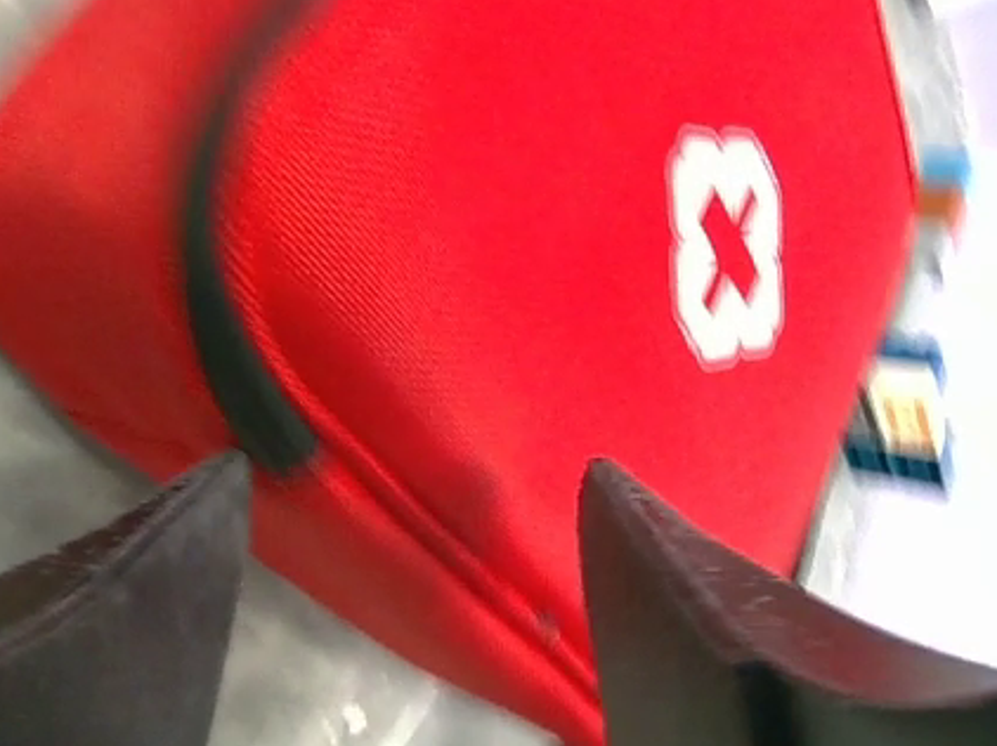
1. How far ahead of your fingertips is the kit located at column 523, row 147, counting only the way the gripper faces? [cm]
6.1 cm
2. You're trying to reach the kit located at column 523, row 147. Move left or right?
Right
